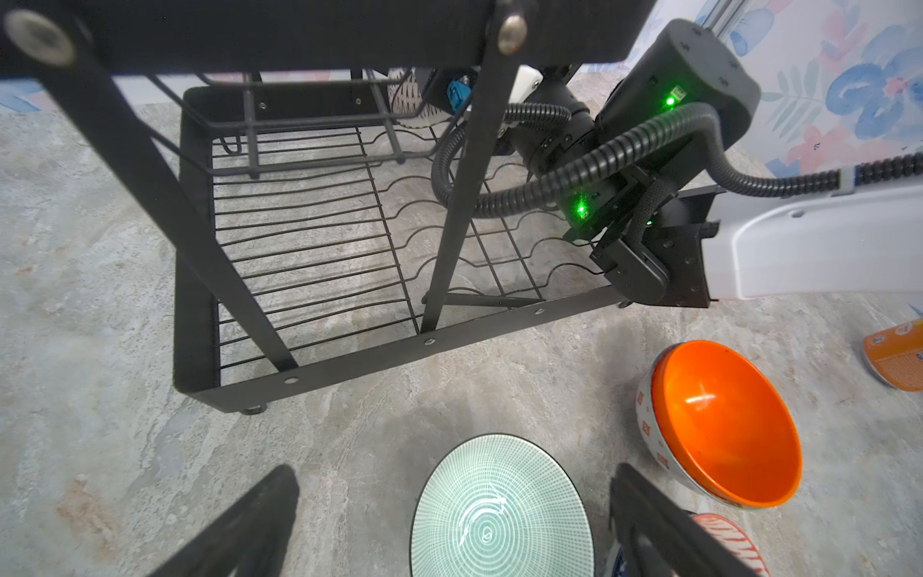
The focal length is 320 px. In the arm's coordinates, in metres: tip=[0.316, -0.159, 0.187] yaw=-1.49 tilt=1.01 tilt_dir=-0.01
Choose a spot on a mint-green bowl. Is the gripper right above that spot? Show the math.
Mint-green bowl: at (499, 510)
Where the gripper would land: (420, 494)
Gap right in the picture ~ 0.062 m
Gap up in the picture ~ -0.008 m
Picture right, in the arm's axes = (cos(yaw), sin(yaw)) = (cos(-1.49), sin(-1.49)) = (0.081, -0.997)
Picture up, in the arm's axes = (-sin(yaw), cos(yaw)) = (0.997, 0.081)
Move = gap right * picture right + gap up * picture up = 0.062 * (0.081, -0.997) + (-0.008) * (0.997, 0.081) = (-0.003, -0.062) m
New position = tip + move = (0.316, -0.159) + (-0.003, -0.062) = (0.313, -0.221) m
Length of the move = sqrt((-0.003)**2 + (-0.062)**2) = 0.062 m
Lined up (within 0.02 m)? 0.062 >= 0.02, so no
